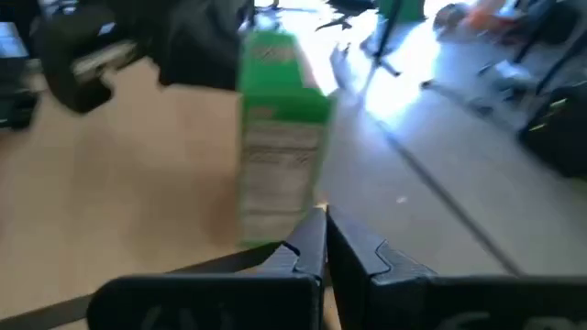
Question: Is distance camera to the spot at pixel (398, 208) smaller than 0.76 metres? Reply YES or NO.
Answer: NO

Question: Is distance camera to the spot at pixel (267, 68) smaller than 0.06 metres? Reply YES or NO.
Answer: NO

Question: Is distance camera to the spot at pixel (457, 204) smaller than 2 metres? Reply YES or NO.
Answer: YES

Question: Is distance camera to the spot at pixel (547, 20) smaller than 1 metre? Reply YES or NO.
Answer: NO

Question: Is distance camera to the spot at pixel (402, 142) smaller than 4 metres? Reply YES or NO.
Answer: YES

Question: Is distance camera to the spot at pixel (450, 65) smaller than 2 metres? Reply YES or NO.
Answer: NO

